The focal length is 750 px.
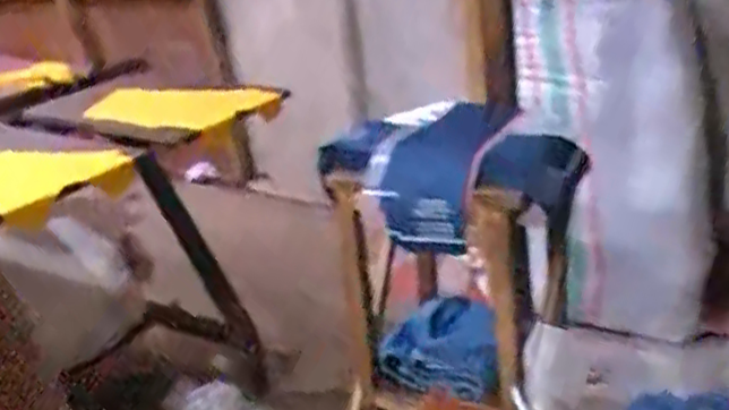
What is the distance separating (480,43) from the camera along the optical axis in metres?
1.473

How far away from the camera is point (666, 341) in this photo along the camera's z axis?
200.7 centimetres

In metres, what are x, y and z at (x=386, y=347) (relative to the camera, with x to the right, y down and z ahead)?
(0.037, 0.237, 1.253)

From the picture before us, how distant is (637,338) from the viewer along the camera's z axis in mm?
2076

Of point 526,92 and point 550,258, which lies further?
point 526,92

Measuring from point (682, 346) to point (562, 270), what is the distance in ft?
2.320

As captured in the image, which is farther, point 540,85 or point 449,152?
point 540,85

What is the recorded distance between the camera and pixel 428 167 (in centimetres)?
126.0

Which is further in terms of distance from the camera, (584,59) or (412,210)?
(584,59)

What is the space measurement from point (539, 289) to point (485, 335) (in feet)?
1.191

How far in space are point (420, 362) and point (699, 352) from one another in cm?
105.0

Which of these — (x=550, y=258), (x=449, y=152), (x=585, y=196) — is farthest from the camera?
(x=585, y=196)

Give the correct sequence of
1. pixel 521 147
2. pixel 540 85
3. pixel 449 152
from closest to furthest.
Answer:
pixel 521 147
pixel 449 152
pixel 540 85

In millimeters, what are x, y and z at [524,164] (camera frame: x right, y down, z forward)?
(218, -55, 1025)

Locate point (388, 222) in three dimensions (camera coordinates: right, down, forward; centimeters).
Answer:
(3.5, 2.5, 109.3)

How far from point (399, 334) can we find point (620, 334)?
107.0cm

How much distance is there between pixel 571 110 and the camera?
2.171 metres

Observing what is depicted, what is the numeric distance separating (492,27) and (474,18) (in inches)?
6.29

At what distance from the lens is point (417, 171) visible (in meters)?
1.290

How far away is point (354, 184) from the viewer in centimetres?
112.4

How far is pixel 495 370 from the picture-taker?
3.995 feet

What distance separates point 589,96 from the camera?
6.650 ft

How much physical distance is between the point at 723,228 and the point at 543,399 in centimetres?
74.4
